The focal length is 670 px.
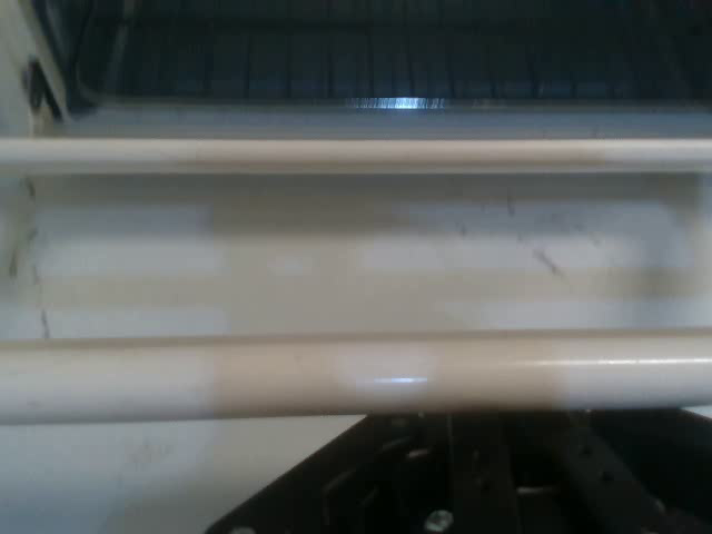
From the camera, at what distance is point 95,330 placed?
33.6 cm

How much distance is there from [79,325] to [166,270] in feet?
0.16

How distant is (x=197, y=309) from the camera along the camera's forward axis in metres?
0.35

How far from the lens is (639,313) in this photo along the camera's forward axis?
360 millimetres

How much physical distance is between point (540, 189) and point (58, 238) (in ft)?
0.90

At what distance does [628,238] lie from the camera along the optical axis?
0.39 metres

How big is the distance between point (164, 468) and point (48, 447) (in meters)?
0.05

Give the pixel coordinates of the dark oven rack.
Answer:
(389, 56)

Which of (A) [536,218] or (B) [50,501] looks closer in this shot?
(B) [50,501]

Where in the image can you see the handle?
(356, 378)

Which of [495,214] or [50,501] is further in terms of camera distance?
[495,214]

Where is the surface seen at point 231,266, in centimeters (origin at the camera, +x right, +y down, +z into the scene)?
(-6.7, 0.0, 36.1)

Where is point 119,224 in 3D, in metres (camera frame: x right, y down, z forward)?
(-0.130, -0.023, 0.370)

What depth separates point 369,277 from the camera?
363 millimetres

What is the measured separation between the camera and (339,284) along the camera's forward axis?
36.0 centimetres

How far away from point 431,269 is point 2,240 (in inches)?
8.96

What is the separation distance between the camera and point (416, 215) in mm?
385

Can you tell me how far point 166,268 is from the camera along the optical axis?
1.174ft
